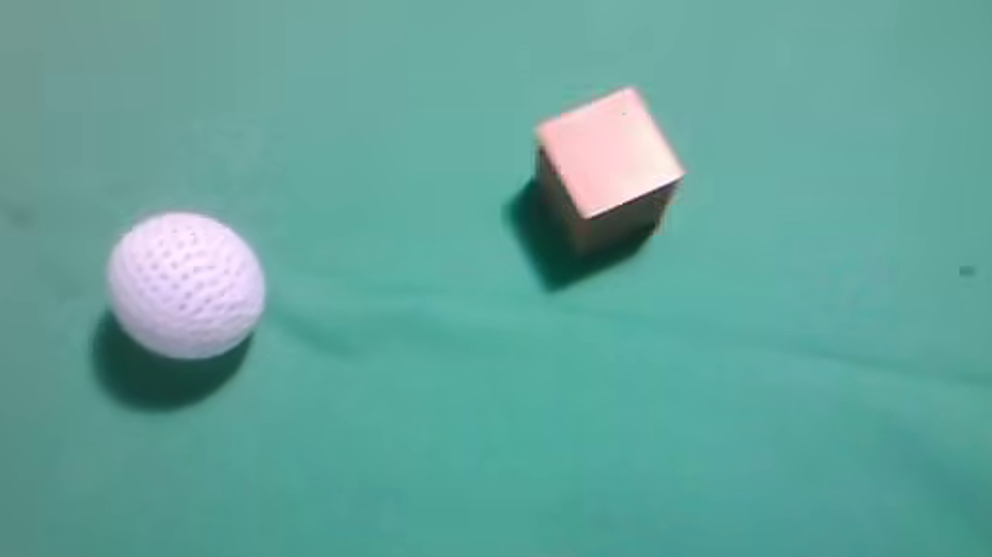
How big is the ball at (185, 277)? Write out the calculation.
Real size ≈ 4.1 cm
Opposite edges: (185, 213), (185, 360)
Size in the image = 360 - 213 = 147 px
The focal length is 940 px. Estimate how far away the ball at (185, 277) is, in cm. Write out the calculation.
Distance = focal length · real size / size in the image = 940 · 4.1 / 147 = 26.2 cm
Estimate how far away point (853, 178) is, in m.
0.309
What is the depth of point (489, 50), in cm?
31.2
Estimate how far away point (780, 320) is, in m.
0.297
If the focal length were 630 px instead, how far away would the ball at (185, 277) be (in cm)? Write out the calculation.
Distance = focal length · real size / size in the image = 630 · 4.1 / 147 = 17.6 cm
